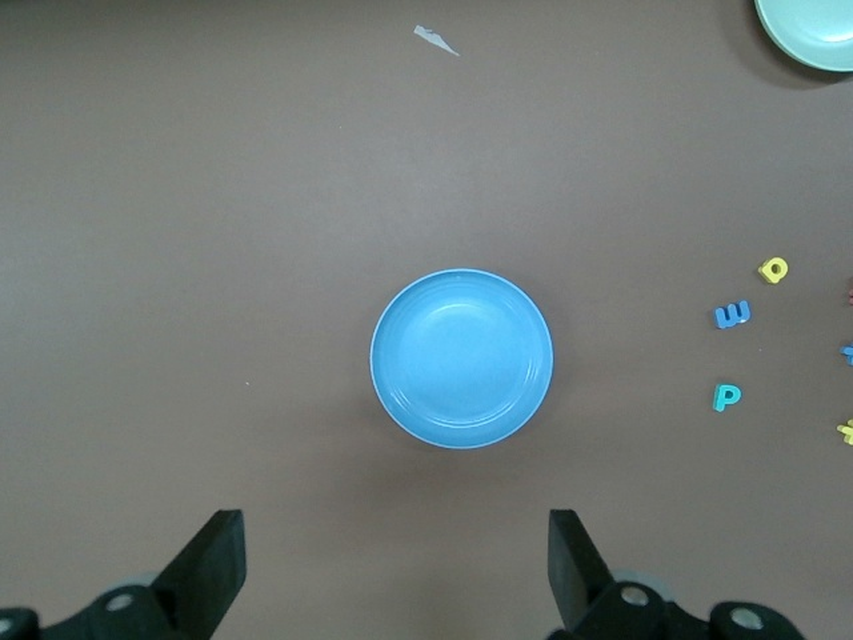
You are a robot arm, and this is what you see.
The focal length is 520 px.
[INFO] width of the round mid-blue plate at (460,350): 19.6 centimetres
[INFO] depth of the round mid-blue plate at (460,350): 57.5 centimetres
